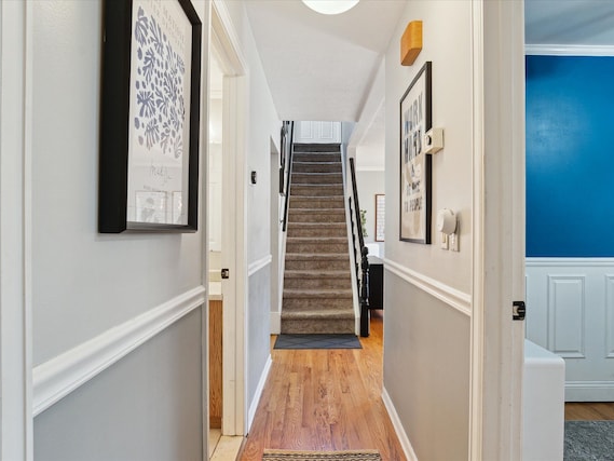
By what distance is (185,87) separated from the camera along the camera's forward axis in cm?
116

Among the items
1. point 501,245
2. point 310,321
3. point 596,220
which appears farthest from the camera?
point 310,321

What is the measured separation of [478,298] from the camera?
3.97 feet

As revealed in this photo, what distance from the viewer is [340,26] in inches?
96.4

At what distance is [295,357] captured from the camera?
3.68m

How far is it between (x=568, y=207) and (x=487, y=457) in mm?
2102

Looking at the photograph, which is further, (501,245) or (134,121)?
(501,245)

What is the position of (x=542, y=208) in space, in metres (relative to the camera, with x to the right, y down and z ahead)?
(1.61, -0.15, 2.68)

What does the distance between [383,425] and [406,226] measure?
1233mm

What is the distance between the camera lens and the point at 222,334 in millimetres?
2238

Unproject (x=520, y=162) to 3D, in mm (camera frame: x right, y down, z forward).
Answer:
(655, -208, 1201)

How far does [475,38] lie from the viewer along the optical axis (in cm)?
123

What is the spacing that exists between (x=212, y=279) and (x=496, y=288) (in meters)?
2.20

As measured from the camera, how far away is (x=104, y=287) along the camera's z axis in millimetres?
777

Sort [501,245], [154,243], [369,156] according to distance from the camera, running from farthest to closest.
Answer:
1. [369,156]
2. [501,245]
3. [154,243]

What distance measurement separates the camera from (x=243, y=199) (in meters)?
2.22

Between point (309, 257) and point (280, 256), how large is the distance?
51cm

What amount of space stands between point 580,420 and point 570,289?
83cm

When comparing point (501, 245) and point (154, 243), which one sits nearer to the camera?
point (154, 243)

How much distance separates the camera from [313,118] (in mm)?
4675

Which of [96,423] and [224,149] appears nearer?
[96,423]

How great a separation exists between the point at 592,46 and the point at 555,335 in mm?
1984

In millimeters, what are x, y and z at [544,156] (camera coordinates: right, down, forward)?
(1620, -508, 2670)
